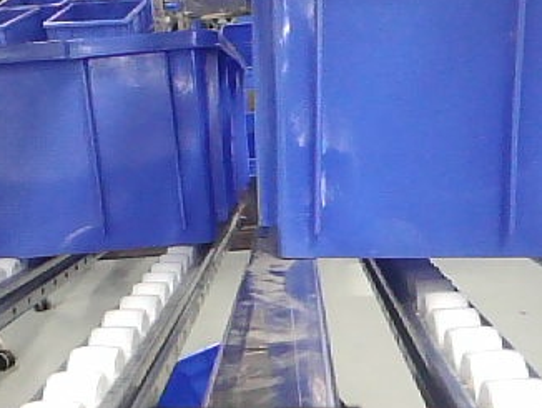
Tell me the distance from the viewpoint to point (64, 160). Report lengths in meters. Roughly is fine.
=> I'd estimate 0.65m.
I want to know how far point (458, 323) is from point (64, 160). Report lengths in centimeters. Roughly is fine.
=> My estimate is 36cm.
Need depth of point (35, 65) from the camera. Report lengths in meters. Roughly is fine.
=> It's 0.63m away.
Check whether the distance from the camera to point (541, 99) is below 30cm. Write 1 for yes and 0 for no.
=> 0
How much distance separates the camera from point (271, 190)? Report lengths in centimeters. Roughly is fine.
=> That's 48cm.
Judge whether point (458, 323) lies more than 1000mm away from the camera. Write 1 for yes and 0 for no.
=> 0
